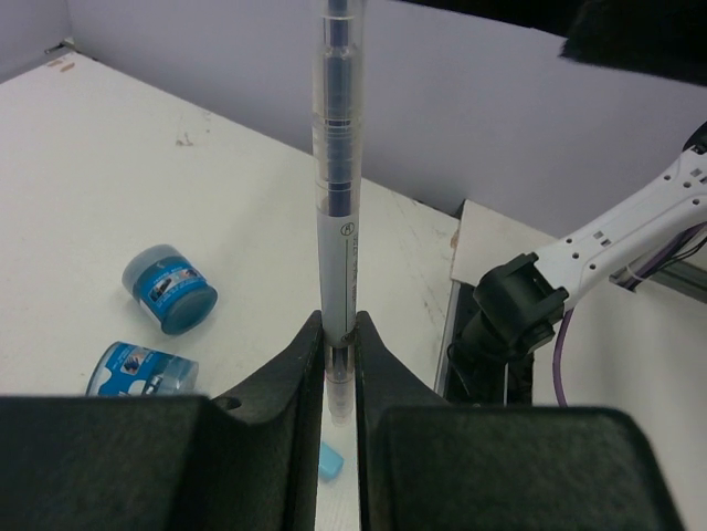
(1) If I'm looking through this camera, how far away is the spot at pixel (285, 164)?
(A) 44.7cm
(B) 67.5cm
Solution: (B)
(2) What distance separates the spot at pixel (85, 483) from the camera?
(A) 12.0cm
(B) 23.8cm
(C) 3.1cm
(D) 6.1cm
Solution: (C)
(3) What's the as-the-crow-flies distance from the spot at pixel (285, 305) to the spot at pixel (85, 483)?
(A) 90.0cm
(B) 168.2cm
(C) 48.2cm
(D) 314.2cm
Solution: (C)
